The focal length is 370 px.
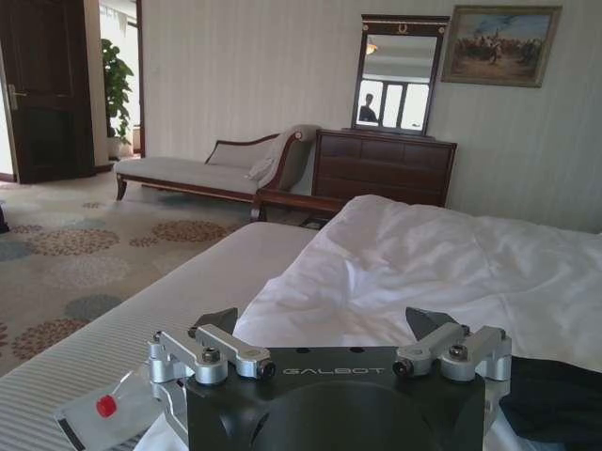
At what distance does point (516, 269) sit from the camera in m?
0.99

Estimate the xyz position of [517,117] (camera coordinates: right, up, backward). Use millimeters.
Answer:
(1841, 968, -3127)

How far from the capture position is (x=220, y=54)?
363.2 centimetres

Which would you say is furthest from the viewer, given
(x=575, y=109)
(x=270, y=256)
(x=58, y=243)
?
(x=575, y=109)

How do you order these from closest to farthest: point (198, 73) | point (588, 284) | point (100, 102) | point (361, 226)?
point (588, 284), point (361, 226), point (198, 73), point (100, 102)

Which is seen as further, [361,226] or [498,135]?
[498,135]

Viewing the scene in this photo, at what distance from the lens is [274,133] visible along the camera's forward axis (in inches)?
146.01

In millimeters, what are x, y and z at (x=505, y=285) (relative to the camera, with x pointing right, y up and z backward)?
(482, -128, -869)

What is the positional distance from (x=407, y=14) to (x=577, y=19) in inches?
50.38

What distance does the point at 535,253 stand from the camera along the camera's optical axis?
1.13m

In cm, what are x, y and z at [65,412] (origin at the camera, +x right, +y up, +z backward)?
(-38.8, -29.7, -60.4)

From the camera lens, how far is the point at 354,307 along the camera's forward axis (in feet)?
2.48

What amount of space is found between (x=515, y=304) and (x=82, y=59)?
4.70 meters

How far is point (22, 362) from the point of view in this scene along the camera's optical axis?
139.0cm

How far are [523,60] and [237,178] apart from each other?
2568mm

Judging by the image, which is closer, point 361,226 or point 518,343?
point 518,343

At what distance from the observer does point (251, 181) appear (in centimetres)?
318.8

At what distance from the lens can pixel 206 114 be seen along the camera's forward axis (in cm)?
383.3

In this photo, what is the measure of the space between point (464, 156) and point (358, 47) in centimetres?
136.2

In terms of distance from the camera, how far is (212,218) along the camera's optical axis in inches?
129.03

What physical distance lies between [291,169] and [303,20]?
4.612 ft

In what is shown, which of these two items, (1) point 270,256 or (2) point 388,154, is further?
(2) point 388,154

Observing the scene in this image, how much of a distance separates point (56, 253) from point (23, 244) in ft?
0.94
